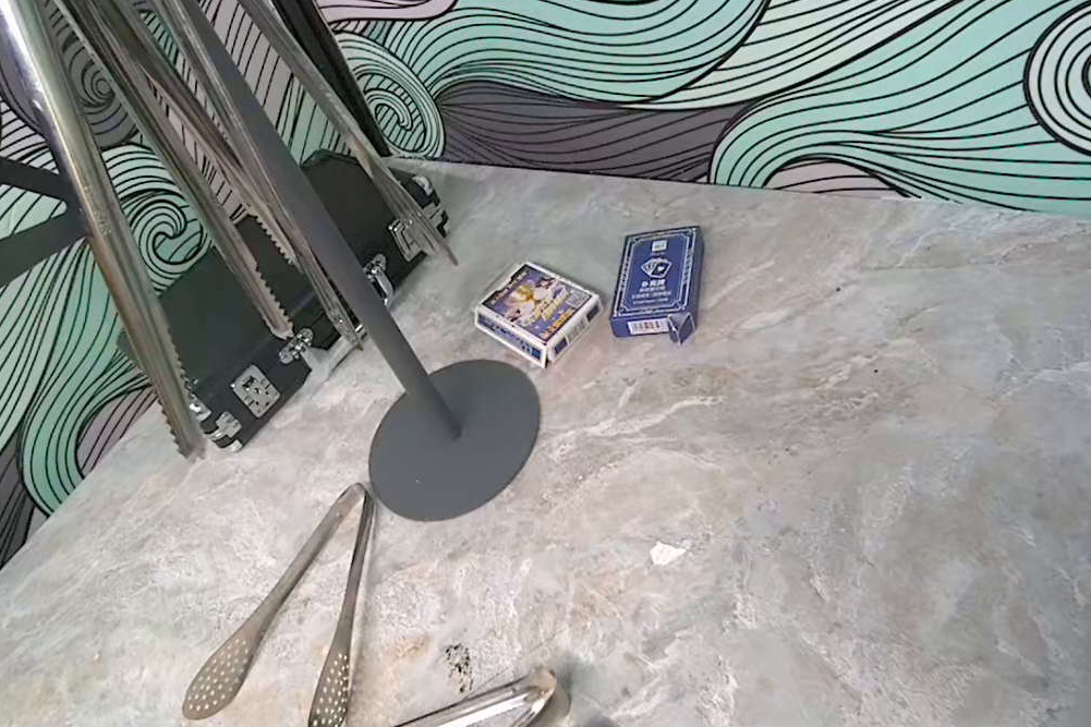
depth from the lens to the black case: 64.8 centimeters.
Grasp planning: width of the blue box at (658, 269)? 6.1 centimeters.
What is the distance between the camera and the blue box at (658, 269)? 57.8 centimeters.
